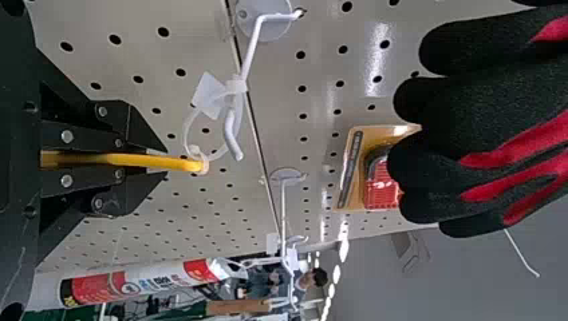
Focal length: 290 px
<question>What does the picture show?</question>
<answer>A black gripper and a gloved hand are in front of a white pegboard with metal hooks, a packaged item and a red and white tube.</answer>
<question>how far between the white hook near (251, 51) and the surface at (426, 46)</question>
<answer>8.6 cm</answer>
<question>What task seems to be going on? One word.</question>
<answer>Hanging</answer>
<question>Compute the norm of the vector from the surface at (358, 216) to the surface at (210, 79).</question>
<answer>33.9 cm</answer>
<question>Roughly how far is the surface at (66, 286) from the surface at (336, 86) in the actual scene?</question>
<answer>28.2 cm</answer>
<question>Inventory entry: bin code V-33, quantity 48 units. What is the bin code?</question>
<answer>The bin code is V-33.</answer>
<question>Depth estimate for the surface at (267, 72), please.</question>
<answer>20.8 cm</answer>
